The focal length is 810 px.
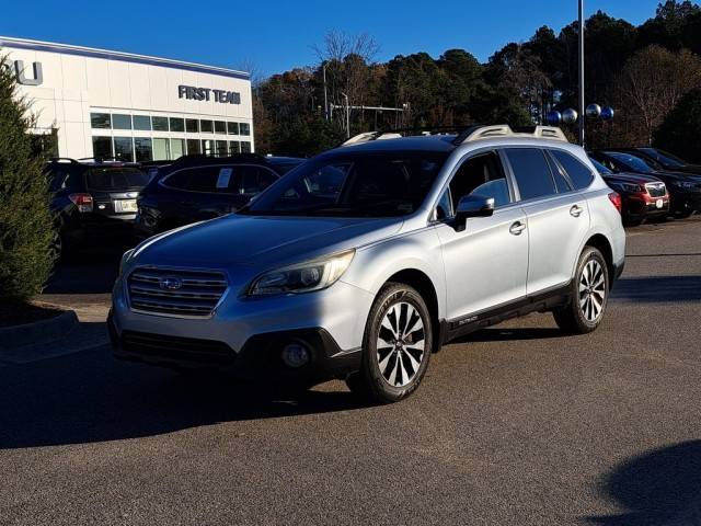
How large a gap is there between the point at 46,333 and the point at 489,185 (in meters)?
4.38

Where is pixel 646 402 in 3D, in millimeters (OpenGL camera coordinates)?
(1920, -905, -5266)

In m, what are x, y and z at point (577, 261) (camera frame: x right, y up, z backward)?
(1.97, 0.01, -7.03)

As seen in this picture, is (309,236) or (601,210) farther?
(601,210)

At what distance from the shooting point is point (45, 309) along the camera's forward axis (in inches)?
324

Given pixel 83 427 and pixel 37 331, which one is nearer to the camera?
pixel 83 427

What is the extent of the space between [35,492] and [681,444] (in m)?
3.44

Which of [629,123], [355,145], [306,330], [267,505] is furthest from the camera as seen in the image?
[629,123]

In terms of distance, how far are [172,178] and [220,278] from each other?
23.2 feet

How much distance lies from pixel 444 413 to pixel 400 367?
16.1 inches

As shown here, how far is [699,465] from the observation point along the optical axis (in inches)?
165

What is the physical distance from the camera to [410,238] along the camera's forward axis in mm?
5387

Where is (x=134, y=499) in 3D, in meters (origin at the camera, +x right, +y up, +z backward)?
(-1.05, -1.15, -3.95)

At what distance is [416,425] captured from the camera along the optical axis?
4910 mm

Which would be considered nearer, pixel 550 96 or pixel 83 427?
pixel 83 427

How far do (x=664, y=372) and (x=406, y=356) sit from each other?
6.73 feet

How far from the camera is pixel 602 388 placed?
5.60 meters

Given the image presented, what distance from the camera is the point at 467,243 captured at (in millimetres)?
5812

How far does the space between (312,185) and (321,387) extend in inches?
65.0

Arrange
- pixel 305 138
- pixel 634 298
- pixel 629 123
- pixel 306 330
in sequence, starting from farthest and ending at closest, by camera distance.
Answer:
pixel 629 123 → pixel 305 138 → pixel 634 298 → pixel 306 330

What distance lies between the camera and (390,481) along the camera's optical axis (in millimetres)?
4070

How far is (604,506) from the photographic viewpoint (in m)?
3.74

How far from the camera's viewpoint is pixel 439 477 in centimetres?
412
